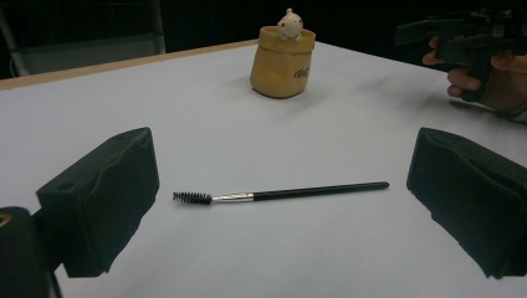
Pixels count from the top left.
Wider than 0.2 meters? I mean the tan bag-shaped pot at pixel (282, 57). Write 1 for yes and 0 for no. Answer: 0
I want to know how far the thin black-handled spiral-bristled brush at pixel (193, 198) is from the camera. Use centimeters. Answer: About 19.1 centimeters
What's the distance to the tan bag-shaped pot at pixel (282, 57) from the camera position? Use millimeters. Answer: About 334 millimeters
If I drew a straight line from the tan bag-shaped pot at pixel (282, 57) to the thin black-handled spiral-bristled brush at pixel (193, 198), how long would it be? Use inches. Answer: About 8.6 inches
